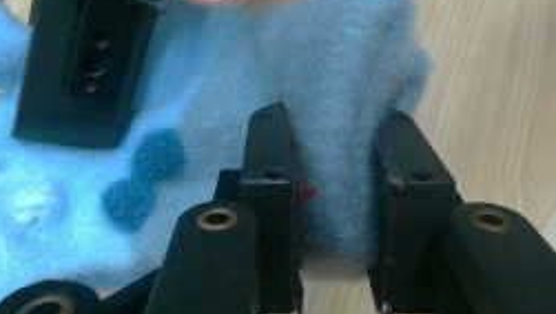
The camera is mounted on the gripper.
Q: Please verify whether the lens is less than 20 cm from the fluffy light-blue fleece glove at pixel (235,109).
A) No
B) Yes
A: B
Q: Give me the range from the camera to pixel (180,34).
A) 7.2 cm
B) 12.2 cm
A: B
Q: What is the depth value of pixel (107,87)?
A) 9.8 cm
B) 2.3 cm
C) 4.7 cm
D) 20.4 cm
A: A
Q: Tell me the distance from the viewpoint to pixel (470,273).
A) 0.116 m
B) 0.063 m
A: B
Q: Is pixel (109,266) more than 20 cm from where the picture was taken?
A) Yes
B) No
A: B
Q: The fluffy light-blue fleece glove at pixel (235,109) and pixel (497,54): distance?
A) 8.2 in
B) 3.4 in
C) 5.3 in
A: A
